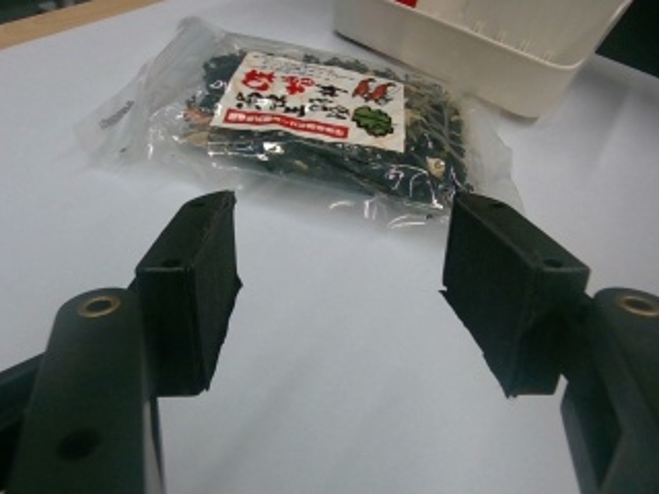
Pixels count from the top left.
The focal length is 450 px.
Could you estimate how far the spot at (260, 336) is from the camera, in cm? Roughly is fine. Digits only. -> 21
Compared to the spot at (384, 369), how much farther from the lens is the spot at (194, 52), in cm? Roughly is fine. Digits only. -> 13
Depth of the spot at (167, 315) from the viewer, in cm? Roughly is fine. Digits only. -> 8
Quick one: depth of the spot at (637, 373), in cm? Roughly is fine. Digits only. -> 6
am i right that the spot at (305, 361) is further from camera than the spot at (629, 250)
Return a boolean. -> False
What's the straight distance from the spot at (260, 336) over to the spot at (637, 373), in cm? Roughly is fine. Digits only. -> 17
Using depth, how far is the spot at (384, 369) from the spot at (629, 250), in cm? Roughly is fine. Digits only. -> 20
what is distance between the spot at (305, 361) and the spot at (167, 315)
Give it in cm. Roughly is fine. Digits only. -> 13
